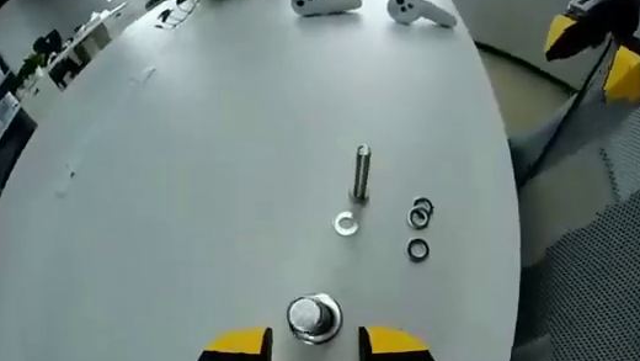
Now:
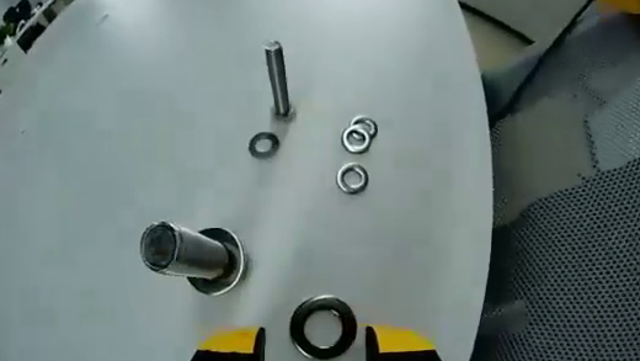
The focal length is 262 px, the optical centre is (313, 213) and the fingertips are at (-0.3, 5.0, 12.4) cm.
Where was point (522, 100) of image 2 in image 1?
[545, 162]
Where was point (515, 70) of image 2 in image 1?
[538, 138]
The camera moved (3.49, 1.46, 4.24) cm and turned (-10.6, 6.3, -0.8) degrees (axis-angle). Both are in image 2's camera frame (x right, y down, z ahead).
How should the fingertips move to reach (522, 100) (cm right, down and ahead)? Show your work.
Same point in image 1: (545, 162)
Lens distortion: too large to triangulate
Depth by eye ≈ 15.7 cm
Right of the camera ≈ 18.2 cm
Down from the camera ≈ -9.8 cm
Offset = (right, down, depth) - fingertips = (18.2, -9.8, 15.7) - (-0.3, 5.0, 12.4) = (18.5, -14.8, 3.3) cm
Would the fingertips close on that exact spot? no
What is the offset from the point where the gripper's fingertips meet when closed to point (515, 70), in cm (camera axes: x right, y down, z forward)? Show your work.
Same point in image 1: (538, 138)
Lens distortion: too large to triangulate
Depth by eye ≈ 15.4 cm
Right of the camera ≈ 17.9 cm
Down from the camera ≈ -12.6 cm
Offset = (right, down, depth) - fingertips = (17.9, -12.6, 15.4) - (-0.3, 5.0, 12.4) = (18.2, -17.6, 3.0) cm
Would the fingertips close on that exact spot? no
